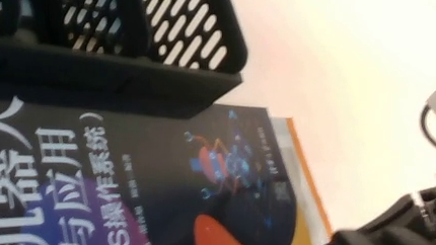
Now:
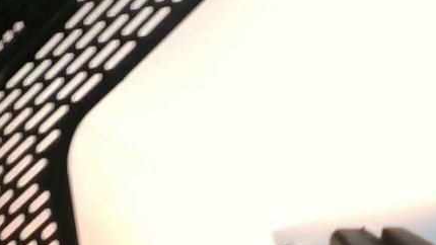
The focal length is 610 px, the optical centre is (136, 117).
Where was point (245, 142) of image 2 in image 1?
out of view
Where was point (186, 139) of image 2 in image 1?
out of view
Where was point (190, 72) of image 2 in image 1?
out of view
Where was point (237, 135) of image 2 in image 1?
out of view
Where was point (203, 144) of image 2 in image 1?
out of view
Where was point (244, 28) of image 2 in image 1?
out of view
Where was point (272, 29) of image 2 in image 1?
out of view
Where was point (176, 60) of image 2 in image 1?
out of view
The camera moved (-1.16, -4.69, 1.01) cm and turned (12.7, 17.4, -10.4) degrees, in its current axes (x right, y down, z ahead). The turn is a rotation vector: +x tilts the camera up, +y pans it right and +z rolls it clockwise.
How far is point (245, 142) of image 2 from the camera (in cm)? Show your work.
Match in image 1: out of view, so can't triangulate
Depth ≈ 83.1 cm
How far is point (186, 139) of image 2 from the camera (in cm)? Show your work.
Match in image 1: out of view, so can't triangulate
Depth ≈ 82.0 cm
